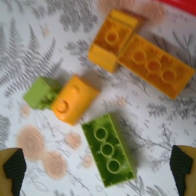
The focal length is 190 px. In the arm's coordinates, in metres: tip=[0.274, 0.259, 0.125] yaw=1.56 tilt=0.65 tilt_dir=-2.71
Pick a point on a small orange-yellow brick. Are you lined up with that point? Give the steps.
Small orange-yellow brick: pixel (74, 98)
Where the gripper would land if it went straight down: (129, 131)
Offset right in the image: about -0.047 m
Offset up in the image: about 0.034 m
Image right, in the arm's axes = (cos(yaw), sin(yaw)) = (cos(1.56), sin(1.56)) = (0.011, 1.000)
Image up, in the arm's axes = (-sin(yaw), cos(yaw)) = (-1.000, 0.011)
Move = offset right * image right + offset up * image up = -0.047 * (0.011, 1.000) + 0.034 * (-1.000, 0.011) = (-0.035, -0.047) m
Target = tip + move = (0.274, 0.259) + (-0.035, -0.047) = (0.239, 0.212) m
Length of the move = sqrt((-0.035)^2 + (-0.047)^2) = 0.059 m
Lined up (within 0.02 m)? 0.059 >= 0.02, so no
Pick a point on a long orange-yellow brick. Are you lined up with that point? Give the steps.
Long orange-yellow brick: pixel (155, 67)
Where the gripper would land if it went straight down: (129, 131)
Offset right in the image: about 0.029 m
Offset up in the image: about 0.060 m
Image right, in the arm's axes = (cos(yaw), sin(yaw)) = (cos(1.56), sin(1.56)) = (0.011, 1.000)
Image up, in the arm's axes = (-sin(yaw), cos(yaw)) = (-1.000, 0.011)
Move = offset right * image right + offset up * image up = 0.029 * (0.011, 1.000) + 0.060 * (-1.000, 0.011) = (-0.060, 0.030) m
Target = tip + move = (0.274, 0.259) + (-0.060, 0.030) = (0.214, 0.289) m
Length of the move = sqrt((-0.060)^2 + 0.030^2) = 0.067 m
Lined up (within 0.02 m)? 0.067 >= 0.02, so no
